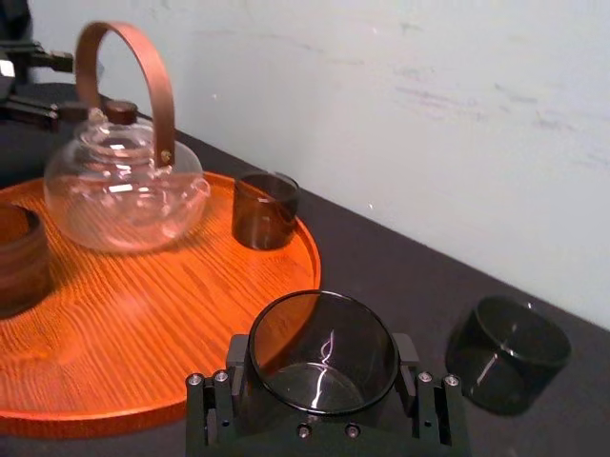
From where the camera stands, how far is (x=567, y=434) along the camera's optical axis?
0.880ft

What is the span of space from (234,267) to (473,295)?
0.247 meters

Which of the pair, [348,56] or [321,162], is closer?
[348,56]

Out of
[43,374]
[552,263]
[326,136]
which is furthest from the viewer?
[326,136]

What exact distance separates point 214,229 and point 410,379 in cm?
29.8

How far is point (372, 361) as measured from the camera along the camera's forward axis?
18.4cm

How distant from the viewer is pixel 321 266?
394 mm

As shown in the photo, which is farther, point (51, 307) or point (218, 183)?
point (218, 183)

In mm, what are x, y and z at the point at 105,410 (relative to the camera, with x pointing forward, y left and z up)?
(224, 122, -107)

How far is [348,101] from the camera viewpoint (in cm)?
46.6

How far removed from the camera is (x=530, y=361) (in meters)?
0.246

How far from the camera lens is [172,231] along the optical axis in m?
0.338

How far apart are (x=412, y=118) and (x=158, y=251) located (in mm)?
310

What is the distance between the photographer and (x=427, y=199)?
453 millimetres

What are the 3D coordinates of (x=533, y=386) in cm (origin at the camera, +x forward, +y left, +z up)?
(25.6, -15.6, -10.5)

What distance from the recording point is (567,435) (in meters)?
0.268

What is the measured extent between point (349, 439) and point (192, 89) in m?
0.622

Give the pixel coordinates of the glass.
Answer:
[322,351]
